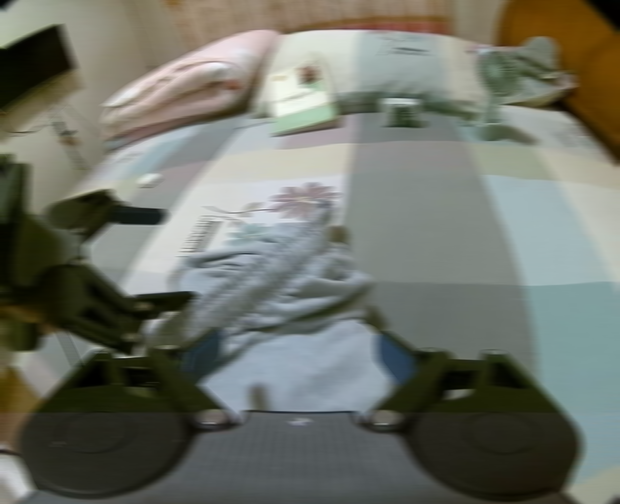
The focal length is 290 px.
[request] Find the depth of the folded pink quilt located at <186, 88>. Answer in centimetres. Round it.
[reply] 83 centimeters.
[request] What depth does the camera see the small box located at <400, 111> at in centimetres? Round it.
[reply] 53 centimeters.
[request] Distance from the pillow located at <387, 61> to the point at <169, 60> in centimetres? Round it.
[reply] 247 centimeters.
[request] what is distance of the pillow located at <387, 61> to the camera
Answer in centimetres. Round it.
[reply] 57 centimeters.
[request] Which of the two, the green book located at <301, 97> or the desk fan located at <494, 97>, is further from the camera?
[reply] The green book.
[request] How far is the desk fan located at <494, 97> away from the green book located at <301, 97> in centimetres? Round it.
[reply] 47 centimeters.
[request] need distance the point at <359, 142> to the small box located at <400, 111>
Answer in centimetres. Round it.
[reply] 12 centimeters.
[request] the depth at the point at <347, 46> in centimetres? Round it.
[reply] 61 centimeters.
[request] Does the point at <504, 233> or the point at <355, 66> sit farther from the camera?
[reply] The point at <355, 66>.
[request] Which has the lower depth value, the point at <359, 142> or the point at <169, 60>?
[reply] The point at <359, 142>.
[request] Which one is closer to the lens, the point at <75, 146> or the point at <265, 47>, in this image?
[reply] The point at <265, 47>.
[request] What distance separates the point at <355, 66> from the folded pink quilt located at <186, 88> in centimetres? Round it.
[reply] 61 centimeters.
